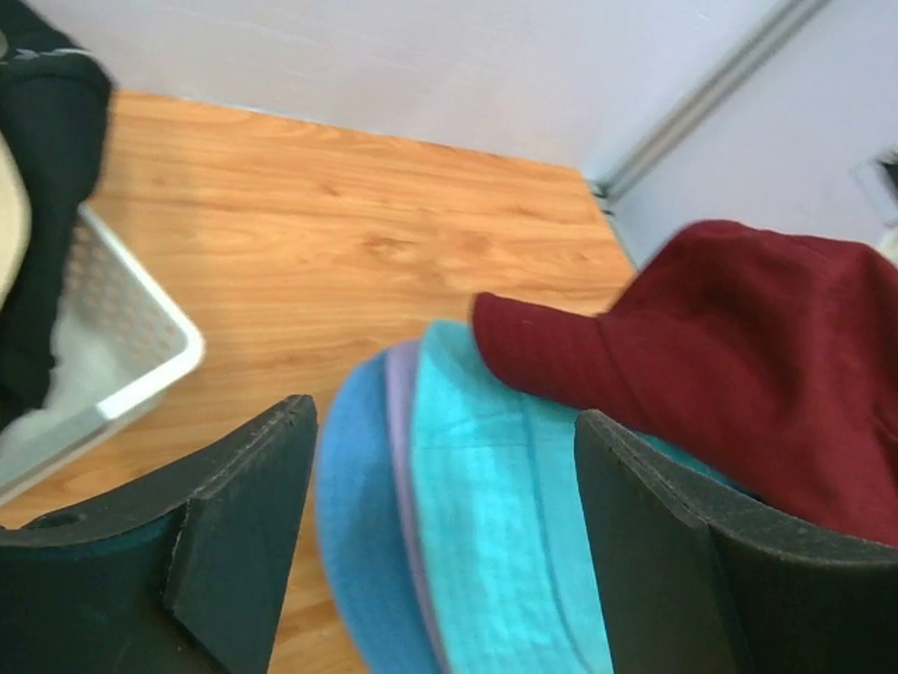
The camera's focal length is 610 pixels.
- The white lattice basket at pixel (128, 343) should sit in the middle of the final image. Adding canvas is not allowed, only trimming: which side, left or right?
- Right.
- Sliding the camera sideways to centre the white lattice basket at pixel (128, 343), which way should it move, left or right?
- Left.
